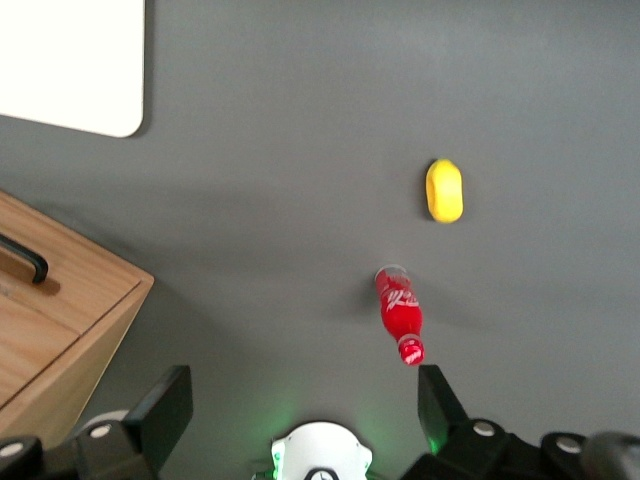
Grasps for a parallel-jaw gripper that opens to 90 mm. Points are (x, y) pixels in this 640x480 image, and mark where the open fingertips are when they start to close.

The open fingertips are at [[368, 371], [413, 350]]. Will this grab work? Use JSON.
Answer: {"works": false, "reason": "slips"}

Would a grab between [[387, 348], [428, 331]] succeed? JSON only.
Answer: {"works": true}

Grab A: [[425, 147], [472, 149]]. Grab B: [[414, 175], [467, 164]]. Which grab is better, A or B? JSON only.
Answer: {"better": "B", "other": "misses"}

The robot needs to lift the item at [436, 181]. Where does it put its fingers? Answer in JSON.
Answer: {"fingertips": [[420, 192], [462, 187]]}

